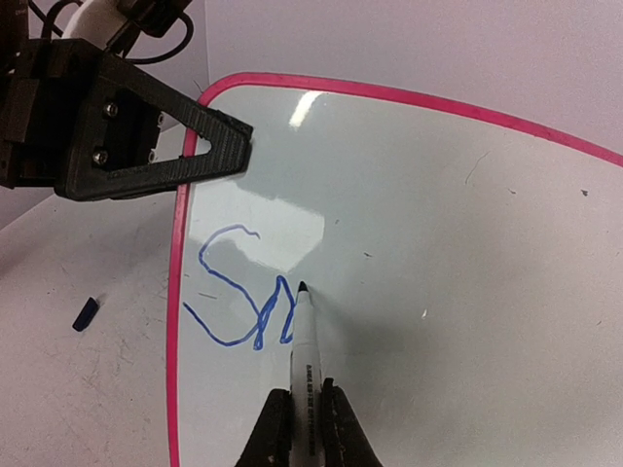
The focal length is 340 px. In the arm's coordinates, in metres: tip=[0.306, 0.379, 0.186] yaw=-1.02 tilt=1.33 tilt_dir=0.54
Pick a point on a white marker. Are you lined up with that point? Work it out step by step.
White marker: at (306, 383)
Going straight down, the gripper lands at: (311, 401)
Gap right in the picture: about -0.001 m
Gap up in the picture: about 0.004 m
Picture right, in the arm's axes = (cos(yaw), sin(yaw)) = (cos(-1.02), sin(-1.02)) = (0.523, -0.852)
Picture up, in the arm's axes = (-sin(yaw), cos(yaw)) = (0.852, 0.523)
Move = gap right * picture right + gap up * picture up = -0.001 * (0.523, -0.852) + 0.004 * (0.852, 0.523) = (0.003, 0.003) m
Target = tip + move = (0.306, 0.379) + (0.003, 0.003) = (0.309, 0.382) m
Length of the move = sqrt(0.003^2 + 0.003^2) = 0.004 m
Lined up (within 0.02 m)? 0.004 < 0.02, so yes
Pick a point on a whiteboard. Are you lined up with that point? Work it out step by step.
Whiteboard: at (453, 237)
Going straight down, the gripper lands at: (311, 401)
Gap right in the picture: about 0.060 m
Gap up in the picture: about 0.061 m
Picture right, in the arm's axes = (cos(yaw), sin(yaw)) = (cos(-1.02), sin(-1.02)) = (0.523, -0.852)
Picture up, in the arm's axes = (-sin(yaw), cos(yaw)) = (0.852, 0.523)
Move = gap right * picture right + gap up * picture up = 0.060 * (0.523, -0.852) + 0.061 * (0.852, 0.523) = (0.083, -0.019) m
Target = tip + move = (0.306, 0.379) + (0.083, -0.019) = (0.389, 0.360) m
Length of the move = sqrt(0.083^2 + (-0.019)^2) = 0.085 m
Lined up (within 0.02 m)? 0.085 >= 0.02, so no
